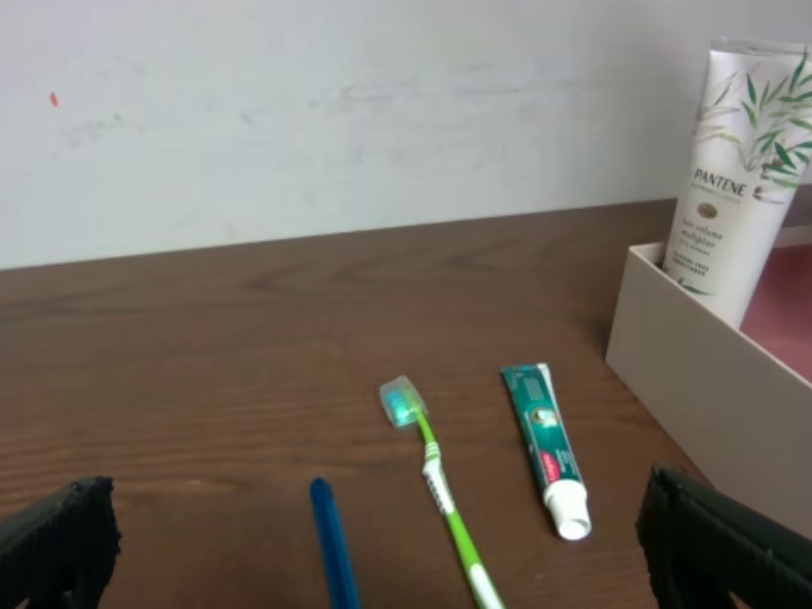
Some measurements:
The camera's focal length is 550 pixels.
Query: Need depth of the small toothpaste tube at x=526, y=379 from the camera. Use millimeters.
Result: 367 millimeters.
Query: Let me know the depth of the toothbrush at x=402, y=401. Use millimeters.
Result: 363 millimeters.
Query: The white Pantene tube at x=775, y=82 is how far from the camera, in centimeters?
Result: 25.9 centimeters.
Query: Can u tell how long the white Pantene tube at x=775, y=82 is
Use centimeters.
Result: 13.0 centimeters.
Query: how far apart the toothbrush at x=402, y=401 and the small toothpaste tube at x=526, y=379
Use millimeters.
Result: 84 millimeters.
